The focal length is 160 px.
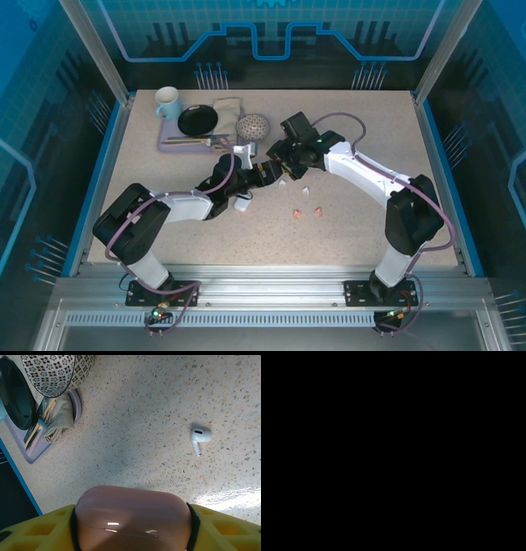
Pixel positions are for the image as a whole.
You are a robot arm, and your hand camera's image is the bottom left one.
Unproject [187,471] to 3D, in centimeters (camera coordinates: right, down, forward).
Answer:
(7.4, 2.2, 21.0)

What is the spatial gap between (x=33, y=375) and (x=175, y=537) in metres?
0.279

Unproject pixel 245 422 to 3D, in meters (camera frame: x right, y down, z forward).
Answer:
(0.115, -0.033, 0.159)

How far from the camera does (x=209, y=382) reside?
0.165 meters

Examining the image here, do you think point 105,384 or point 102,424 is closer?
point 105,384

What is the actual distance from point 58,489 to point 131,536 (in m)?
0.415

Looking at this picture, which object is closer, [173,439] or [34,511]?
[173,439]

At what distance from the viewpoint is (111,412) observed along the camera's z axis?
9.80 inches

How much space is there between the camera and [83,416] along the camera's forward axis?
286 millimetres

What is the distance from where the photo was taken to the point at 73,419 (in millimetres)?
276

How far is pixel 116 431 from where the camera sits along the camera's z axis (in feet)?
0.838

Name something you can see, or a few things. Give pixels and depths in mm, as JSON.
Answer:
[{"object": "salmon-pink charging case", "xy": [132, 518], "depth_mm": 72}]

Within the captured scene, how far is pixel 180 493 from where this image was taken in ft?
0.745

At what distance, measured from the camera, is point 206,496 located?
20.7 cm

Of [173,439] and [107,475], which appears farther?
[107,475]

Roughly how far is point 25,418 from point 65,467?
0.140 meters

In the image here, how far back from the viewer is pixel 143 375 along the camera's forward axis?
0.202 m

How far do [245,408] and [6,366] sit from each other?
0.429 meters
